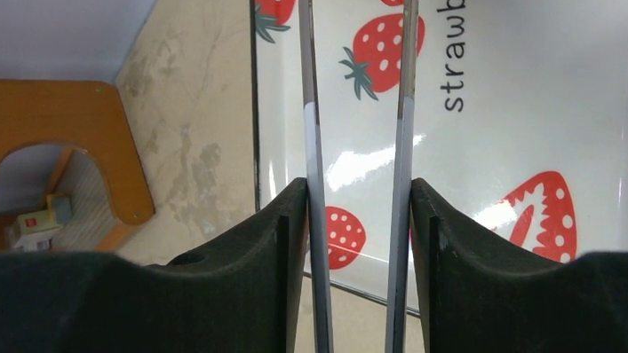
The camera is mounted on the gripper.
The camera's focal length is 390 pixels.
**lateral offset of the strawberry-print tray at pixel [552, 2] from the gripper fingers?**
Right by 9.1 cm.

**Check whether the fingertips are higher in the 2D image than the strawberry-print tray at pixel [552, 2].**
No.

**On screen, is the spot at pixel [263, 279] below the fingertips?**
Yes.

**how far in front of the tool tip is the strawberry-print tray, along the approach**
Approximately 8.5 cm.

